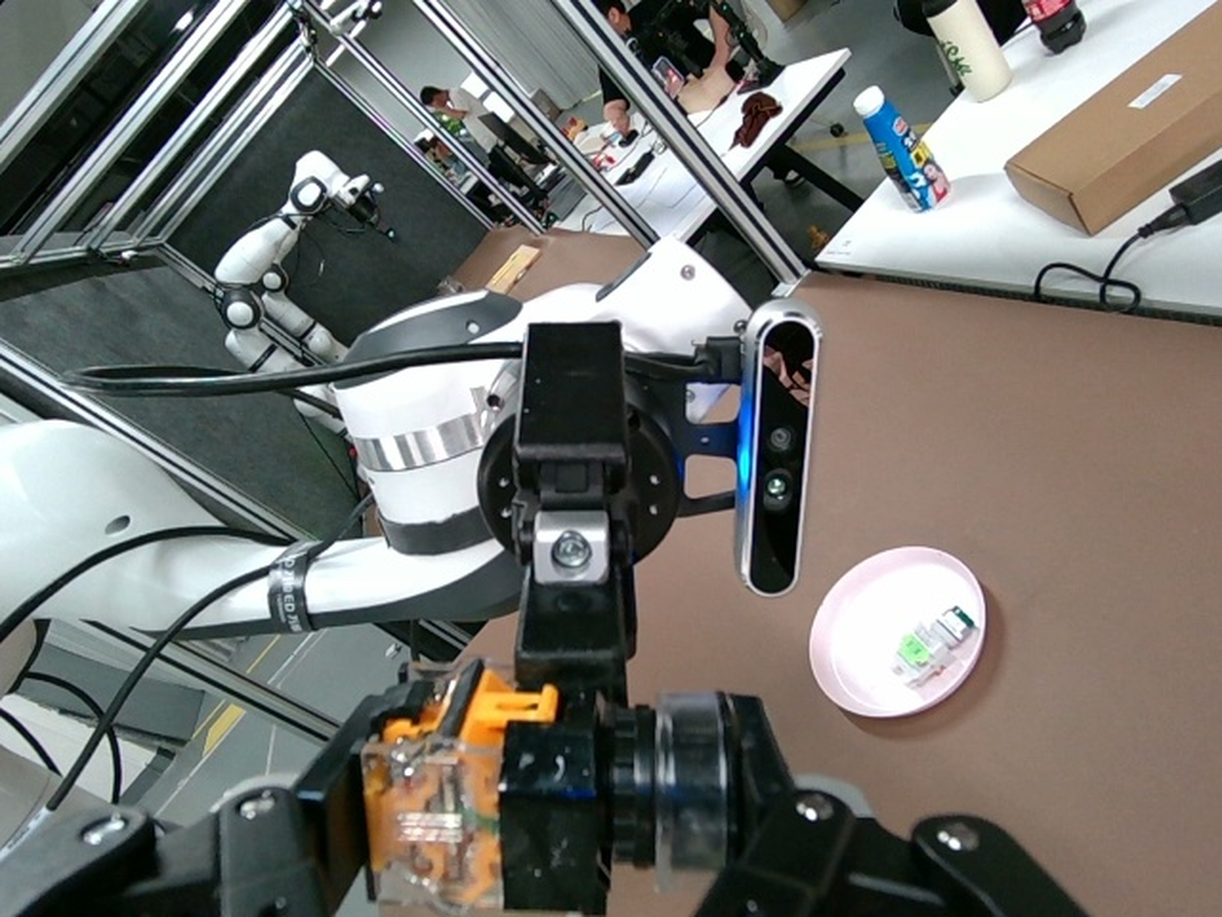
The real-world width of the pink plate at column 898, row 591 is close to 17.0cm.
Between the box at column 1152, row 123 and the pink plate at column 898, row 591, the distance is 60.2cm.
